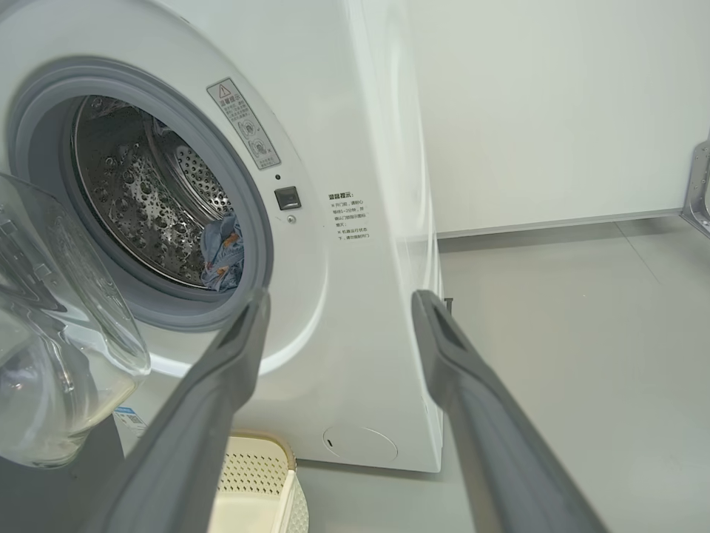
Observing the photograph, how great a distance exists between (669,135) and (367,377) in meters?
0.812

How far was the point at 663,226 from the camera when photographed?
925 mm

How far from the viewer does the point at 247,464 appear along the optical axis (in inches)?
20.34

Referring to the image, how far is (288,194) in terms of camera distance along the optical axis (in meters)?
0.324

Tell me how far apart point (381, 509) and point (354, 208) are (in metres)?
0.444

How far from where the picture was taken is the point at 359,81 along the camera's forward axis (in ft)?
0.827

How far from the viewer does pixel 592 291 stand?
79.5 cm

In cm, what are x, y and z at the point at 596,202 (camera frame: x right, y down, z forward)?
(54.0, -14.5, 85.9)

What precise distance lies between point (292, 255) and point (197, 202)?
1.696 ft

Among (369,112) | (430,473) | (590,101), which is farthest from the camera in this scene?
(590,101)

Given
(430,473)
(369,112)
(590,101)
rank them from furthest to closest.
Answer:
(590,101) → (430,473) → (369,112)

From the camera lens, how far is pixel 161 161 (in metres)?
0.693

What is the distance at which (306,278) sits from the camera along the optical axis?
0.373 m

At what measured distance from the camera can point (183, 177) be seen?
2.408ft

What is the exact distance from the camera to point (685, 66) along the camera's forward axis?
696mm

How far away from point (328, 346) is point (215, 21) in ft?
1.021

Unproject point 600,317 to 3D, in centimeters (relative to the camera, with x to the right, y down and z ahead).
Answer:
(46.8, 9.8, 73.3)

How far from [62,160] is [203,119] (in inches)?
9.62

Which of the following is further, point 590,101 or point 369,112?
point 590,101

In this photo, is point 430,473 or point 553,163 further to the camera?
point 553,163

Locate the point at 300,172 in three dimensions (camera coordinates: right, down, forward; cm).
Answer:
(-4.7, -7.9, 30.2)

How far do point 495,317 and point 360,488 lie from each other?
1.426 ft

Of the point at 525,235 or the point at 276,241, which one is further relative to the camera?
the point at 525,235
